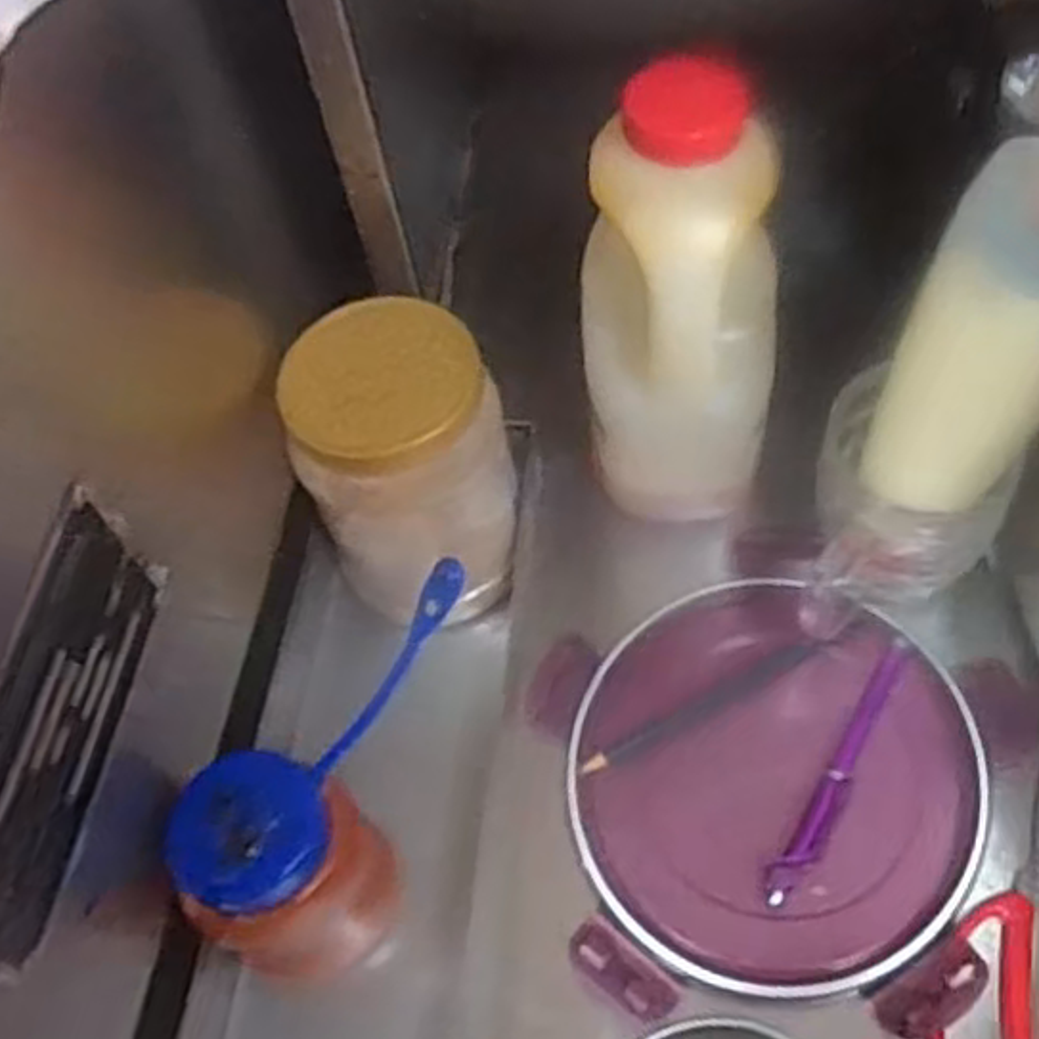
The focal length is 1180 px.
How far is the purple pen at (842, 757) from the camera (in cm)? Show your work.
Edge pixels: (904, 647), (767, 906)
True size parallel to the image plane ≈ 14.5 cm
Apparent size = √((904 − 767)² + (906 − 647)²) = 293 px
Depth = focal length × true size ÷ apparent size = 1180 × 14.5 ÷ 293 = 58.4 cm
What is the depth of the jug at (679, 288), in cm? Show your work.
Edge pixels: (682, 52), (676, 524)
True size parallel to the image plane ≈ 23.8 cm
Apparent size = √((682 − 676)² + (524 − 52)²) = 472 px
Depth = focal length × true size ÷ apparent size = 1180 × 23.8 ÷ 472 = 59.5 cm
